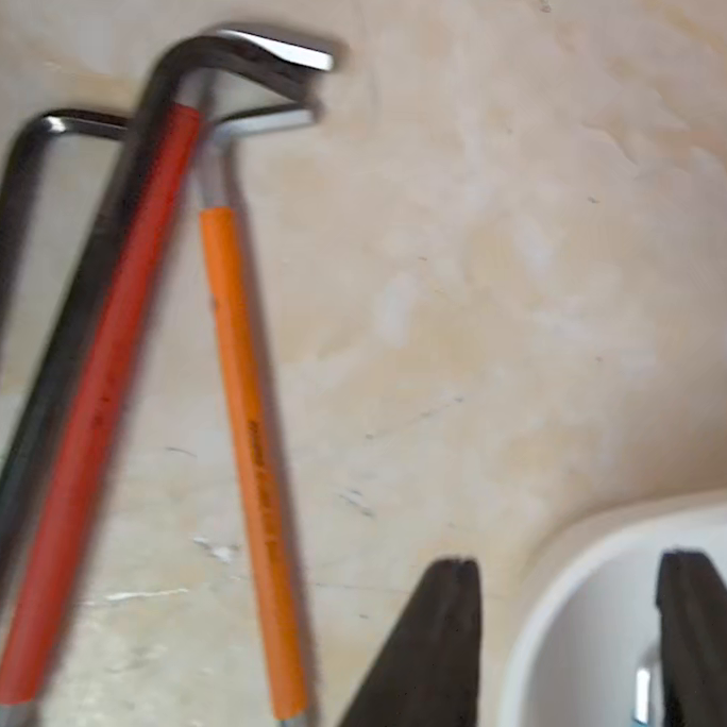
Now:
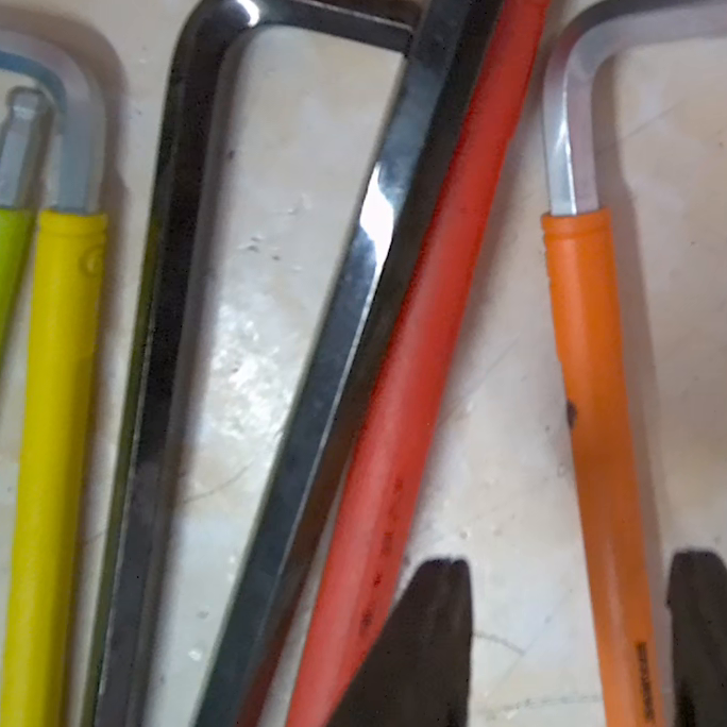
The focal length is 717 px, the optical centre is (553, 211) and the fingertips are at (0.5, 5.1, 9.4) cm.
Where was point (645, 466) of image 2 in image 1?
[259, 336]
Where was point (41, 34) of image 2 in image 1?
out of view
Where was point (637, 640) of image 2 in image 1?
[251, 419]
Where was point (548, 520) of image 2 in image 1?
[206, 378]
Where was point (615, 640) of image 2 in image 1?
[240, 426]
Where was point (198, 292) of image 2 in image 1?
[10, 269]
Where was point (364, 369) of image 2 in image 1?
[97, 282]
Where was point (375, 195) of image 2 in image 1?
[105, 199]
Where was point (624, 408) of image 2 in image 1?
[246, 306]
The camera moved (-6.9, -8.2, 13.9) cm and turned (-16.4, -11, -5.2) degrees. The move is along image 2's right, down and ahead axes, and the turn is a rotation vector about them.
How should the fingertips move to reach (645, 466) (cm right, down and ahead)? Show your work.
Match in image 1: (259, 336)
Lens distortion: small
Without the rotation = (259, 336) rotated by (16.4, 11, 5.2) degrees = (411, 108)
Parallax in y = 108 − 466 = -358 px
Pixels from centre = 108 − 211 = -103 px
Depth = (focal length × move down − pixels from centre × move ahead) / parallax = (717 × (-8.2) − (-103) × 13.9) / (-358) = (-5879.4 − (-1431.7)) / (-358) = -4447.7 / (-358) = 12.4 cm
Right of the camera ≈ 1.6 cm
Down from the camera ≈ 4.1 cm
Offset = (right, down, depth) − fingertips = (1.6, 4.1, 12.4) − (0.5, 5.1, 9.4) = (1.1, -1.0, 3.0) cm
Would the fingertips close on that exact spot? no
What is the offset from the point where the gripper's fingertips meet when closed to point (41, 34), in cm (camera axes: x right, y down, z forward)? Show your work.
Match in image 1: out of view, so can't triangulate
Estimated depth ≈ 12.1 cm
Right of the camera ≈ -8.7 cm
Down from the camera ≈ -2.8 cm
Offset = (right, down, depth) − fingertips = (-8.7, -2.8, 12.1) − (0.5, 5.1, 9.4) = (-9.2, -7.9, 2.7) cm
Would the fingertips close on that exact spot? no
